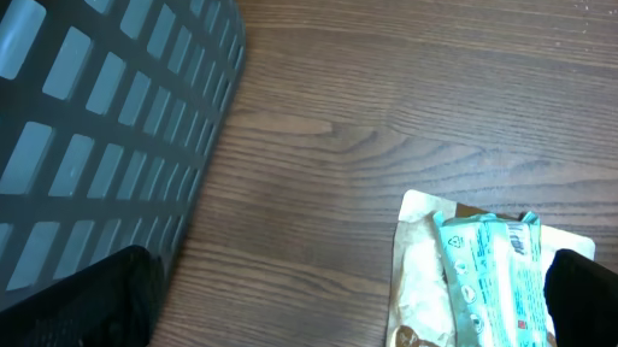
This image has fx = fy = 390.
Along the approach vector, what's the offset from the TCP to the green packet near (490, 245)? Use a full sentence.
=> Along the gripper's pointing direction, the green packet near (490, 245) lies ahead of the fingertips by 149 mm.
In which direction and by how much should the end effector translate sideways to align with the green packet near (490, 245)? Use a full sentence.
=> The side offset from the fingertips to the green packet near (490, 245) works out to 108 mm right.
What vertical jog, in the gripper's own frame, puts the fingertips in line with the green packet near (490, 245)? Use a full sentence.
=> In the gripper's frame, the vertical correction needed to align with the green packet near (490, 245) is 127 mm down.
